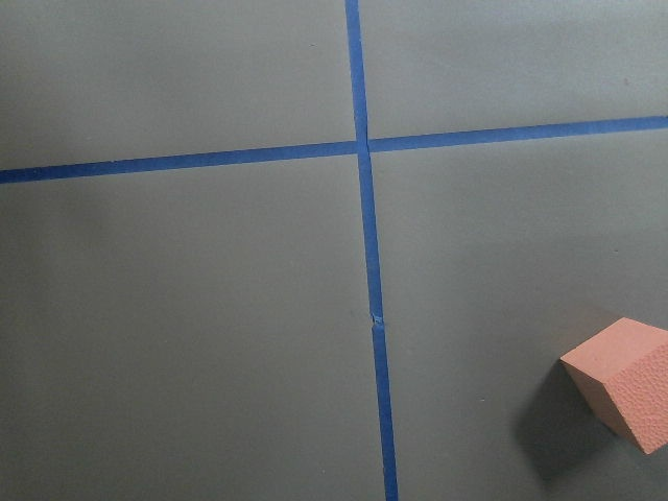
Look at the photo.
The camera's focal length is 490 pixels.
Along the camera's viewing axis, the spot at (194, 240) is 37.1 centimeters out.
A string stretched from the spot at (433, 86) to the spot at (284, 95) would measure 11.4 centimeters.
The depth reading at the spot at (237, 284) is 37.3 centimeters.
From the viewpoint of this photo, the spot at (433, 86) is 36.9 centimeters away.
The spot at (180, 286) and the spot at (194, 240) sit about 3.7 centimeters from each other.
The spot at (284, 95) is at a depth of 36.7 centimeters.
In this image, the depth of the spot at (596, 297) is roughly 37.8 centimeters.
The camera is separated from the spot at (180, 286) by 37.2 centimeters.
